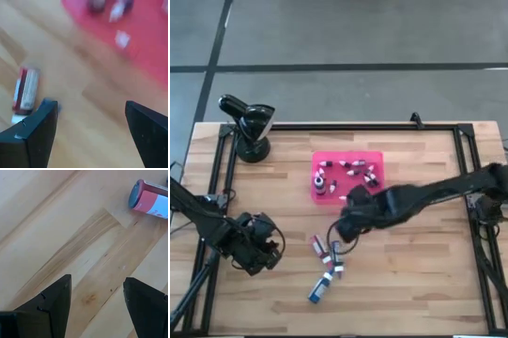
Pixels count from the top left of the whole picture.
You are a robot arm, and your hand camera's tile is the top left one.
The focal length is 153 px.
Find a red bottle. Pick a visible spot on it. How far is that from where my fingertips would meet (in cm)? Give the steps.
Where the fingertips would meet: at (96, 110), depth ≈ 10.9 cm
Red bottle: at (26, 91), depth ≈ 25.6 cm
Ahead = object depth - fingertip depth = 25.6 - 10.9 = 14.7 cm
Right of the fingertips ≈ -10.3 cm
Down from the fingertips ≈ -0.7 cm
Straight-line distance = sqrt(ahead^2 + right^2 + down^2) = sqrt(14.7^2 + (-10.3)^2 + (-0.7)^2) = 18.0 cm
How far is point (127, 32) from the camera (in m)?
0.27
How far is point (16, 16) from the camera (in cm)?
31.1
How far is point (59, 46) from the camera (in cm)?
29.0
